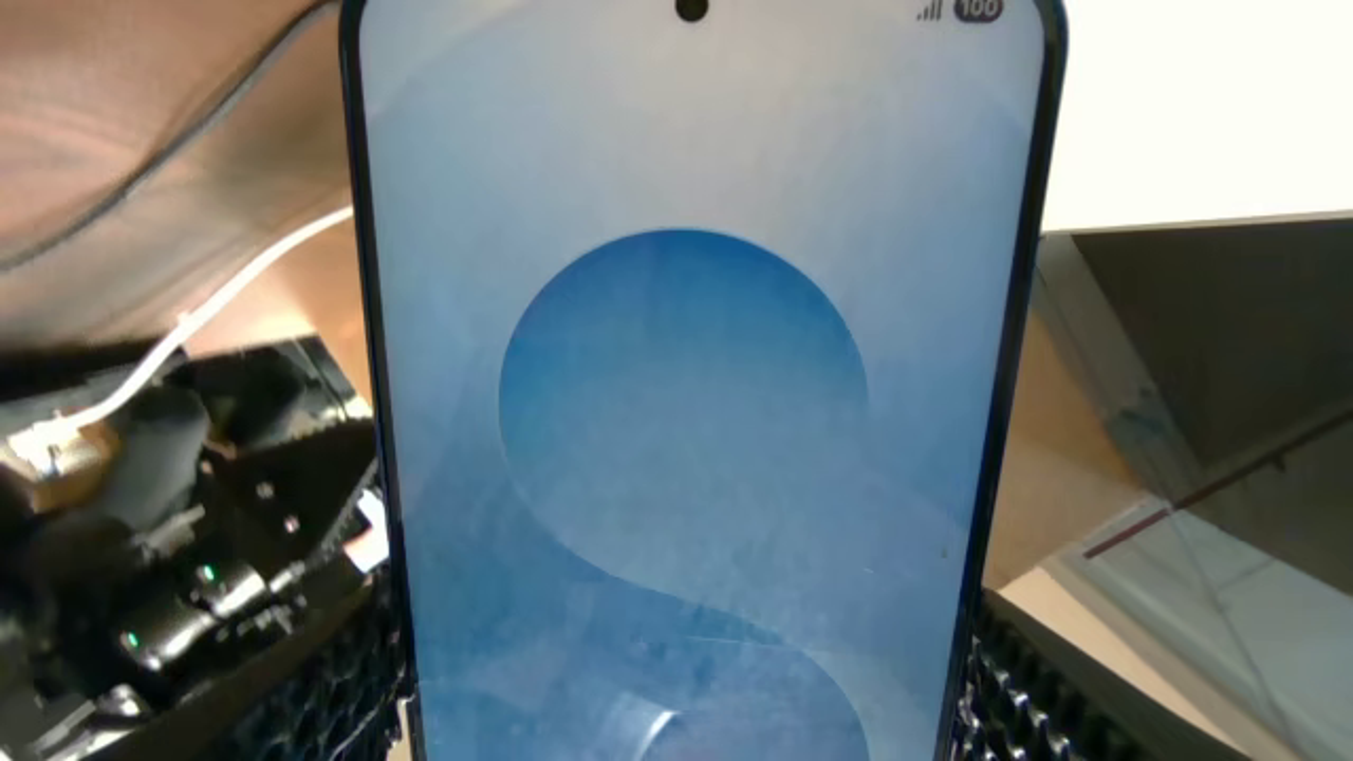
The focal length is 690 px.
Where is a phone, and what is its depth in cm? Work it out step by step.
Pixel: (698, 193)
Opposite edges: (375, 380), (1013, 380)
Size in the image = 1013 - 375 = 638 px
Actual size ≈ 7.4 cm
Depth = focal length * actual size / size in the image = 690 * 7.4 / 638 = 8.0 cm
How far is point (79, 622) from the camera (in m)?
0.361
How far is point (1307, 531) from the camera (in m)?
0.792
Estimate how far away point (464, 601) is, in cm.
8.9
